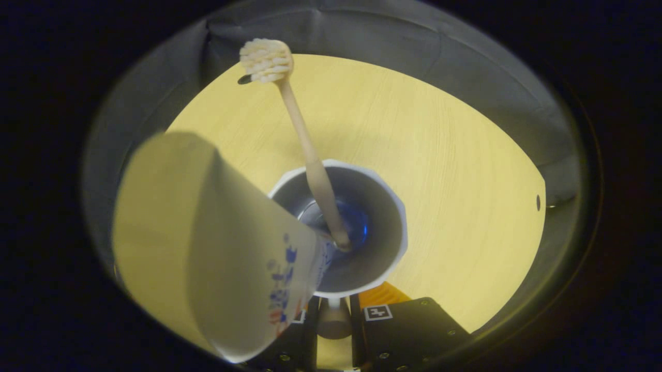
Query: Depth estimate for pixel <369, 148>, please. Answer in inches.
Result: 8.2in
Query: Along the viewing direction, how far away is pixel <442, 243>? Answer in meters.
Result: 0.176m
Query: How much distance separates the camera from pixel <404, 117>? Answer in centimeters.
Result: 22.1cm
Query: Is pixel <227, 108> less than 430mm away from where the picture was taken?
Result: yes
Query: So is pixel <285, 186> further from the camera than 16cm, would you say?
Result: no
